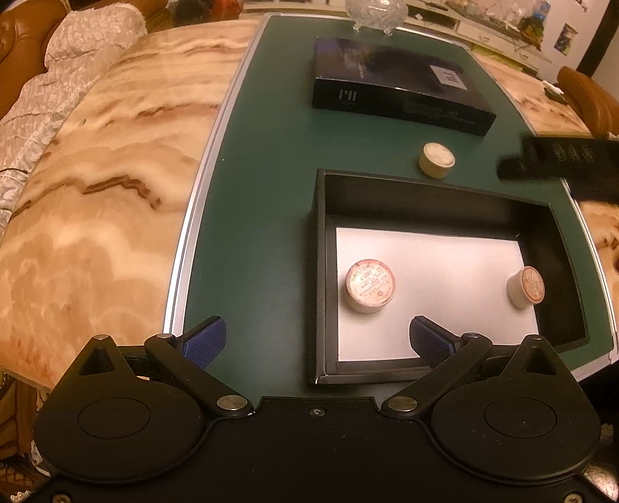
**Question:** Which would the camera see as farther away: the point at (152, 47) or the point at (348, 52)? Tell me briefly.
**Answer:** It's the point at (152, 47).

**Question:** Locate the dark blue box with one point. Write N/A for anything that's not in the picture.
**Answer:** (398, 93)

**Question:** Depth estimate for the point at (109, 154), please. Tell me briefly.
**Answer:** Maybe 310 mm.

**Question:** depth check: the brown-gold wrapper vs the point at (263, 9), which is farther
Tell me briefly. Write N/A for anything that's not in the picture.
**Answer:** N/A

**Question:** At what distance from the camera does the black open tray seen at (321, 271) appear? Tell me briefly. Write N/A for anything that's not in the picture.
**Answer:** Close to 185 mm.

